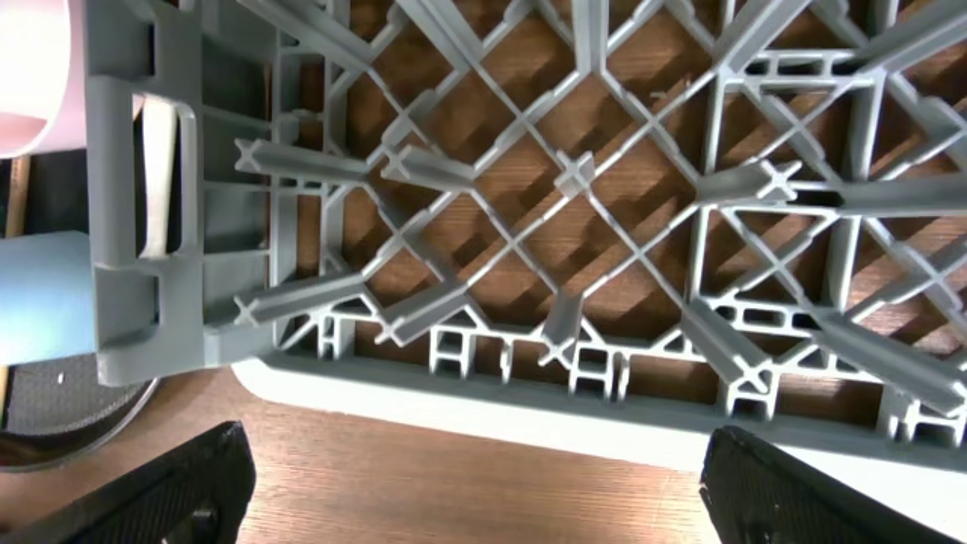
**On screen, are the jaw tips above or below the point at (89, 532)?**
above

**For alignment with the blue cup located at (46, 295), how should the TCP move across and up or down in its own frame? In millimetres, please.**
left 230 millimetres, down 48 millimetres

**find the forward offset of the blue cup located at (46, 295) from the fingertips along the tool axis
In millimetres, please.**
about 155 millimetres

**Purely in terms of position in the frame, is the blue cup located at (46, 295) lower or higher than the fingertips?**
higher

